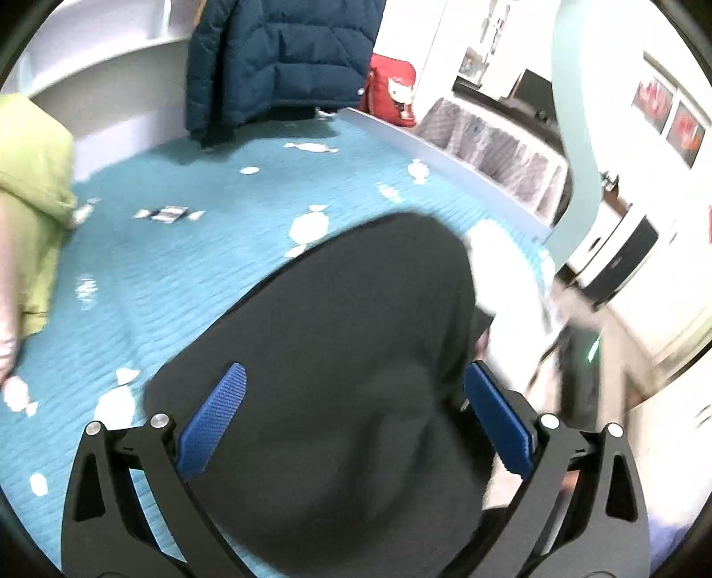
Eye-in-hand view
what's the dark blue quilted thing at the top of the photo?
a puffy jacket
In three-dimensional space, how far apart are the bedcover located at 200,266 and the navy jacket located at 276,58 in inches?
22.1
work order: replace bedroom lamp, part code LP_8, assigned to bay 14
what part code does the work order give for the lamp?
LP_8
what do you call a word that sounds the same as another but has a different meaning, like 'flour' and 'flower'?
it's called a homophone.
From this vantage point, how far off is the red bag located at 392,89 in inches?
45.7
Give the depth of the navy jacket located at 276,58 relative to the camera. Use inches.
19.8
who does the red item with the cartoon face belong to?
the photo doesn't show who owns it, so i can't tell.
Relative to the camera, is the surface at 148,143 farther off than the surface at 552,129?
No
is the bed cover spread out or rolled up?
it's spread out flat over the bed.
